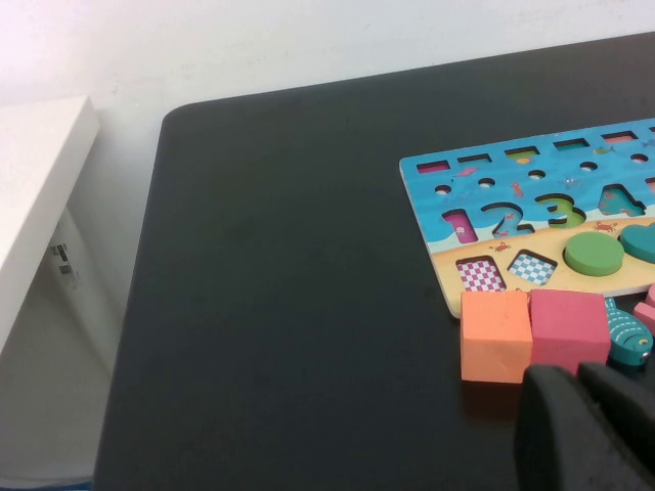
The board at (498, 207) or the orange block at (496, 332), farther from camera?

the board

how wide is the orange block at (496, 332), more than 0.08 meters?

no

